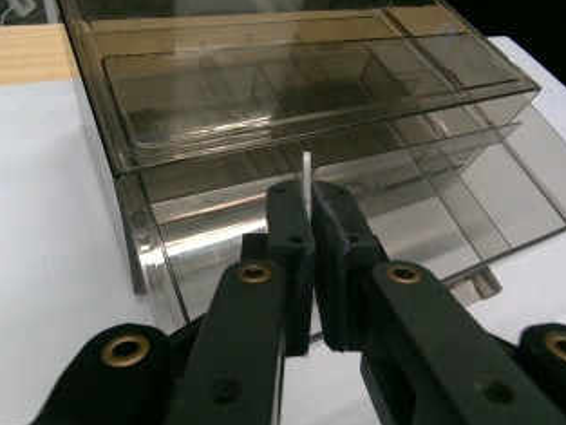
Q: What's the as-the-crow-flies distance from the surface at [20, 313] to the surface at [103, 111]? No need to be exact. Reply in plain English.
A: The distance of the surface at [20, 313] from the surface at [103, 111] is about 119 mm.
Q: I wonder if the surface at [8, 51] is further away from the camera than the surface at [26, 355]. Return a boolean.
A: True
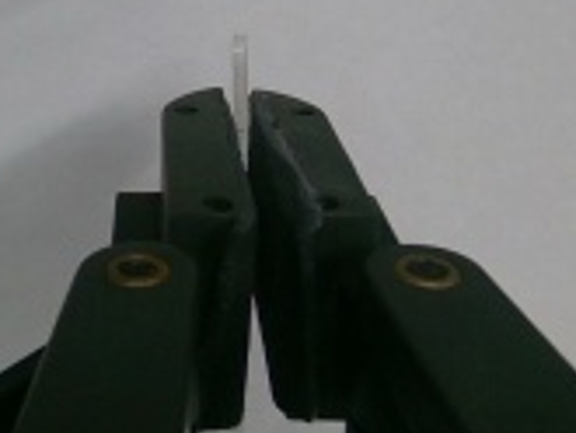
Q: What's the as-the-crow-flies distance from the surface at [263, 116] to the surface at [518, 357]? No need to be exact. Reply in plain English.
A: The distance of the surface at [263, 116] from the surface at [518, 357] is about 51 mm.
Q: I wonder if the surface at [19, 137] is further away from the camera than the surface at [518, 357]. Return a boolean.
A: True
